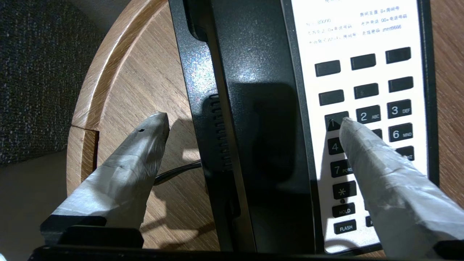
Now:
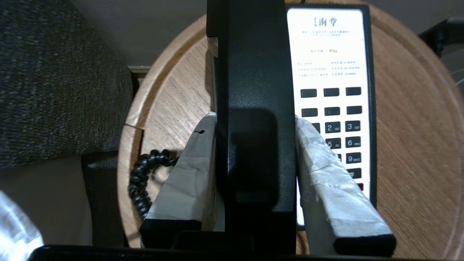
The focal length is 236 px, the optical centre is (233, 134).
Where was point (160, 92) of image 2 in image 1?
[116, 80]
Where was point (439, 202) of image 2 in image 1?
out of view
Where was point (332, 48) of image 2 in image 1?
out of view
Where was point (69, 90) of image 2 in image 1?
[35, 79]
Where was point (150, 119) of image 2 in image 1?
[105, 116]
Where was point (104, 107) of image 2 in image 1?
hidden
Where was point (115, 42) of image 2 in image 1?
[97, 18]
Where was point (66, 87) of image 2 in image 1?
[29, 75]
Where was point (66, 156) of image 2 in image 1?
[40, 155]
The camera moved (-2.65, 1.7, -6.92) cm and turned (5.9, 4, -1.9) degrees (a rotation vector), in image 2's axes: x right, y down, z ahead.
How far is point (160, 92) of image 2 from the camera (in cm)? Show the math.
Match in image 1: (116, 80)
Lens distortion: small
Without the rotation = (116, 80) rotated by (-5.9, -4, 1.9) degrees = (99, 99)
Disparity in x = 99 − 160 = -61 px
Pixels from centre = 99 − 233 = -134 px
Depth = (focal length × move right − pixels from centre × move ahead) ÷ disparity = (236 × (-2.65) − (-134) × (-6.92)) ÷ (-61) = (-625.4 − 927.28) ÷ (-61) = -1552.68 ÷ (-61) = 25.5 cm
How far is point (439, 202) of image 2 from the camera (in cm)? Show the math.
Match in image 1: out of view, so can't triangulate
Depth by eye ≈ 27.5 cm
